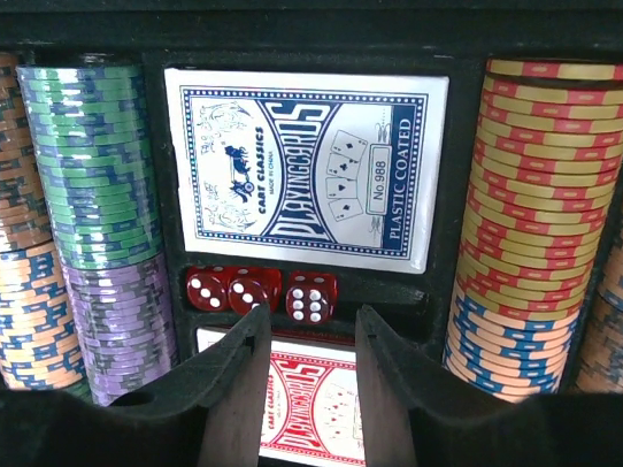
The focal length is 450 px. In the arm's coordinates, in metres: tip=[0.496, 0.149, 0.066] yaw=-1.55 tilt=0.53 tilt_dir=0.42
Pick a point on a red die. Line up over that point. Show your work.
Red die: at (312, 290)
Where the gripper would land: (325, 286)
Gap right in the picture: about -0.005 m
Gap up in the picture: about -0.002 m
Picture right, in the arm's axes = (cos(yaw), sin(yaw)) = (cos(-1.55), sin(-1.55)) = (0.021, -1.000)
Picture up, in the arm's axes = (-sin(yaw), cos(yaw)) = (1.000, 0.021)
Move = gap right * picture right + gap up * picture up = -0.005 * (0.021, -1.000) + (-0.002) * (1.000, 0.021) = (-0.002, 0.005) m
Goal = tip + move = (0.496, 0.149) + (-0.002, 0.005) = (0.494, 0.154) m
Distance to move = sqrt((-0.002)^2 + 0.005^2) = 0.005 m
Already lined up (within 0.02 m)? 0.005 < 0.02, so yes
